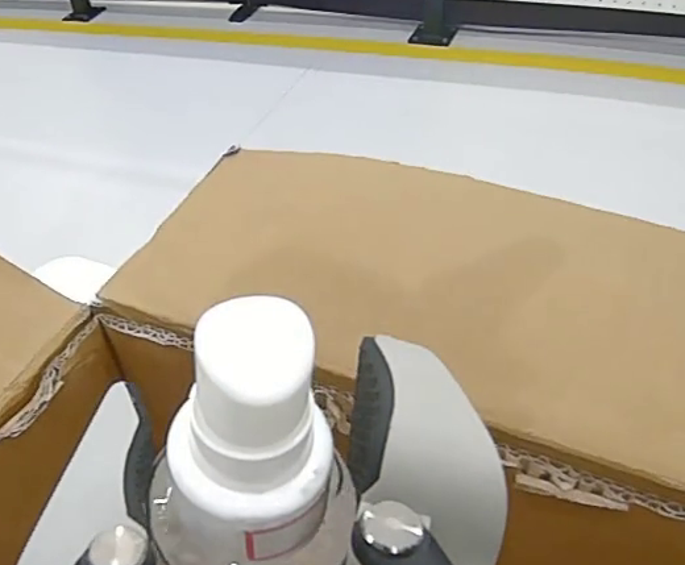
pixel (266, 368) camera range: 8.1 cm.
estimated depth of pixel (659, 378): 21.9 cm.
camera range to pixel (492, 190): 29.5 cm.
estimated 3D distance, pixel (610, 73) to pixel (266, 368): 210.1 cm.
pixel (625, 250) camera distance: 26.2 cm.
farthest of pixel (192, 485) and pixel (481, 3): Pixel (481, 3).
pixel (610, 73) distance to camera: 194.5 cm.
